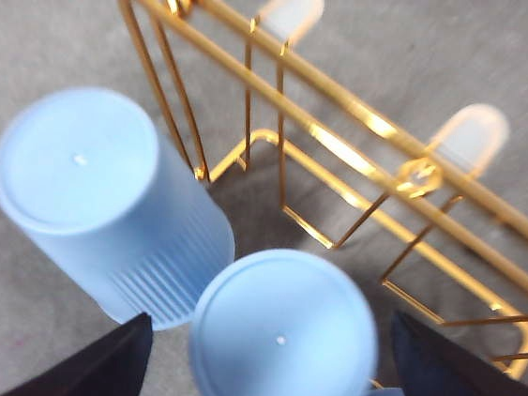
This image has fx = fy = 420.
How much should the claw move across and up or down to aim at the blue cup at (x=104, y=194)? In mm, please. Answer in a sentence.
Pointing the fingers straight at the blue cup at (x=104, y=194) calls for a shift of 55 mm to the left and 31 mm up.
What distance separates the blue cup at (x=104, y=194) from the camera? In mm, please. Answer in a sentence.
The depth of the blue cup at (x=104, y=194) is 137 mm.
